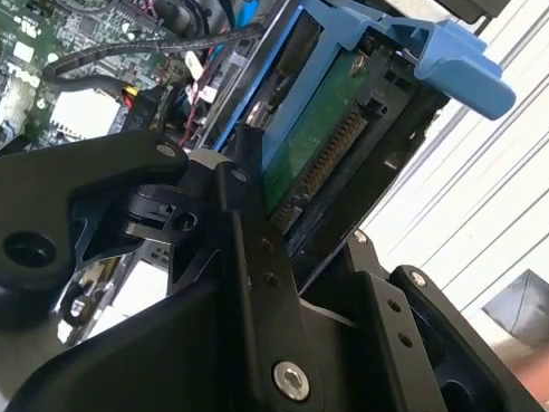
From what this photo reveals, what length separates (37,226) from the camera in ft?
0.230

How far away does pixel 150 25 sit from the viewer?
0.315 m

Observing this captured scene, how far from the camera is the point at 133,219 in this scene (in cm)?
10.3

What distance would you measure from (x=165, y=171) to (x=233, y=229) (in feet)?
0.077

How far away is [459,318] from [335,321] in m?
0.035

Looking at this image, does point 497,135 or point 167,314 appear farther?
point 497,135

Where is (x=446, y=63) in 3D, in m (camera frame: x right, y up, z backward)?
(0.035, 0.029, -0.089)

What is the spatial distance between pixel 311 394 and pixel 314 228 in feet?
0.179

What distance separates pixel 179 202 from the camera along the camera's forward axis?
0.348 ft

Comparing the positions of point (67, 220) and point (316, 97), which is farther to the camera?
point (316, 97)

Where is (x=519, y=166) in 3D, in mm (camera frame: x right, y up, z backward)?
(220, 35, -400)

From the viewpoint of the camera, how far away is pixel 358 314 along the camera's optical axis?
0.100m

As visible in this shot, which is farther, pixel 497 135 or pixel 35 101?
pixel 497 135

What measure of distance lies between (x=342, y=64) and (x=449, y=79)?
0.039 meters

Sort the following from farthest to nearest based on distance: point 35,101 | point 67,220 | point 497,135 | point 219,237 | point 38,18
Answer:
point 497,135 → point 35,101 → point 38,18 → point 219,237 → point 67,220

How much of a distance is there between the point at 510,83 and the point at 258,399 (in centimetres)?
37.6

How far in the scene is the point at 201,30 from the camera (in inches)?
12.68

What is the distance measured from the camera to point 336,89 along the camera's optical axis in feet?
0.387

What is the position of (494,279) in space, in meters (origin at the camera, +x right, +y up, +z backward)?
(0.232, -0.077, -0.474)

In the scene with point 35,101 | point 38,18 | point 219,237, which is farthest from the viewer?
point 35,101

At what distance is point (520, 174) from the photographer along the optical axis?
0.403 m

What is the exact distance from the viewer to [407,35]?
0.105 metres

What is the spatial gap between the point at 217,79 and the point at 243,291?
23.0cm
